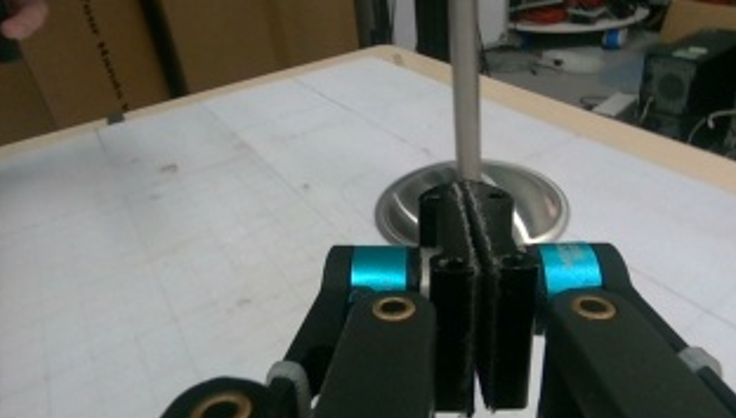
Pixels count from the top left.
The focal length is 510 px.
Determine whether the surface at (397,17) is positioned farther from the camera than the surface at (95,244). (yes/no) Yes
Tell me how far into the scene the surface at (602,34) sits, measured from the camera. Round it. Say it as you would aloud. Two hundred eighty-eight centimetres
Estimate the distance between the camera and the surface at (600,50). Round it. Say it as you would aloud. Two hundred eighty centimetres
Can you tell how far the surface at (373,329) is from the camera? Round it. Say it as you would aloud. Six centimetres
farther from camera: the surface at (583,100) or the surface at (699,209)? The surface at (583,100)
